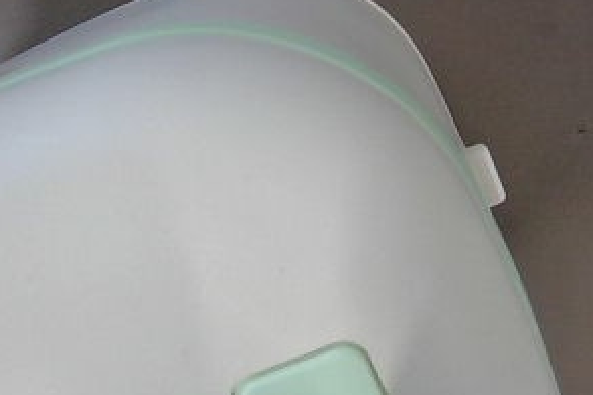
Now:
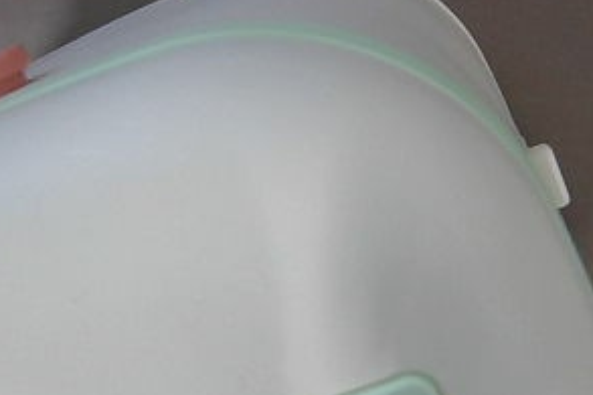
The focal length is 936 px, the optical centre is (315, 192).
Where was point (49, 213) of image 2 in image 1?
[5, 197]
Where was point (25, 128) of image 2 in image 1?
out of view
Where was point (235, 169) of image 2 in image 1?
[179, 154]
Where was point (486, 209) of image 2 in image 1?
[412, 193]
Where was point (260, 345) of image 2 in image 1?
[202, 319]
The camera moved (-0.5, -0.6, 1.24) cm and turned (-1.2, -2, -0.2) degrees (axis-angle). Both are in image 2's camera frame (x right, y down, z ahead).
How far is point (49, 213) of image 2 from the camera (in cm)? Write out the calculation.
Match in image 1: (5, 197)
Lens distortion: small
Without the rotation = (5, 197) rotated by (1.2, 2, 0.2) degrees = (41, 176)
Disparity in y = 176 - 213 = -37 px
Pixels from centre = 176 - 192 = -16 px
Depth = (focal length * move down - pixels from centre * move ahead) / disparity = (936 * (-0.6) - (-16) * 1.24) / (-37) = (-561.6 - (-19.84)) / (-37) = -541.76 / (-37) = 14.6 cm
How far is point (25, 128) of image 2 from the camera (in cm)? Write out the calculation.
Match in image 1: out of view, so can't triangulate
Depth by eye ~ 15.8 cm
